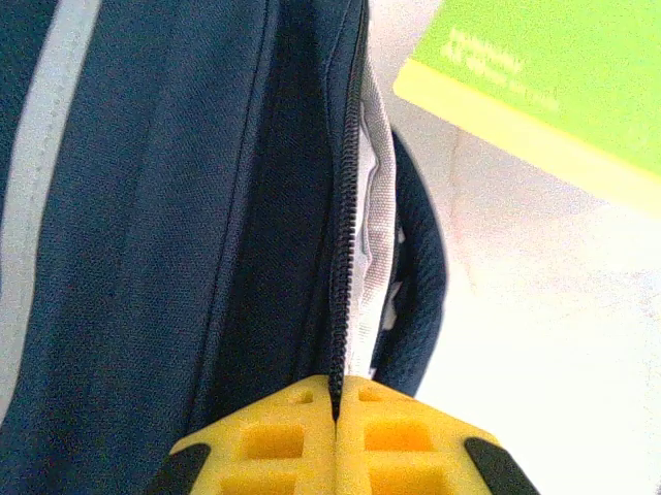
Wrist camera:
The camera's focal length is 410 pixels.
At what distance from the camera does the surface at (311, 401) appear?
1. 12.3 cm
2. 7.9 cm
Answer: 2. 7.9 cm
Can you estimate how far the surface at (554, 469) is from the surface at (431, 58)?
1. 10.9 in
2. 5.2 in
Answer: 1. 10.9 in
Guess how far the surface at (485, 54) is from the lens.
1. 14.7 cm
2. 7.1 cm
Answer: 1. 14.7 cm
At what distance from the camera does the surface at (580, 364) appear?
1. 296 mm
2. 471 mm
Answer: 1. 296 mm
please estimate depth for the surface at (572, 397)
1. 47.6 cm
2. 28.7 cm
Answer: 2. 28.7 cm
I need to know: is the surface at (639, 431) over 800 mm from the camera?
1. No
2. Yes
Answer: 1. No
